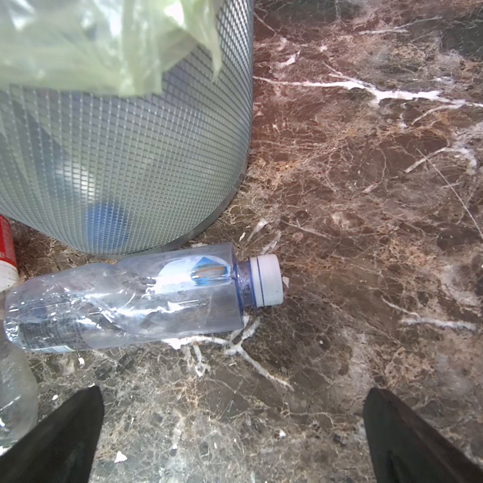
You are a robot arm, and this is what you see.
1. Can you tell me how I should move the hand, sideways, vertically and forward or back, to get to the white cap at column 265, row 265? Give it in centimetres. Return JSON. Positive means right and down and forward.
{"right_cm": 2.4, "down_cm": -0.1, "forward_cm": 8.8}
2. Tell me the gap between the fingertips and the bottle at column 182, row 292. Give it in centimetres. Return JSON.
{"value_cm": 8.0}
